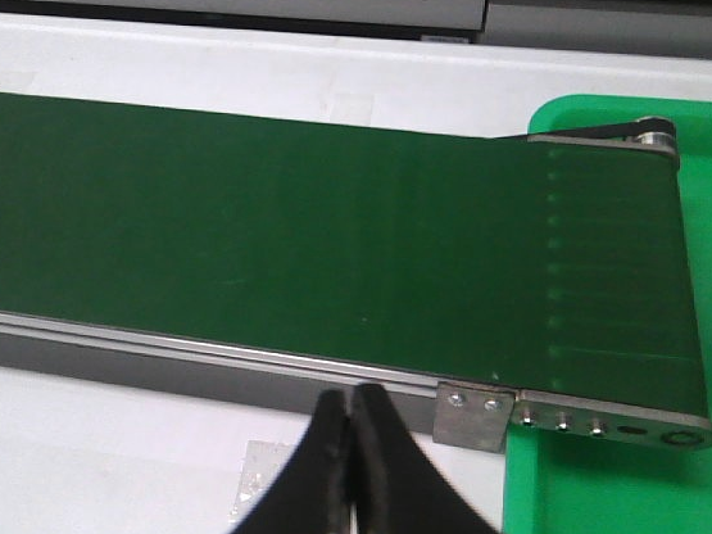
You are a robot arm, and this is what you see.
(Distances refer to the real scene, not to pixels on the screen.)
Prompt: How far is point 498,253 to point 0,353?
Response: Roughly 27.1 cm.

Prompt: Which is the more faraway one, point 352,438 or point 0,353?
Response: Point 0,353.

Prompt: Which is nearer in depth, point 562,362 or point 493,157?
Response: Point 562,362.

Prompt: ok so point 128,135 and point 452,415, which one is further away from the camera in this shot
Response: Point 128,135.

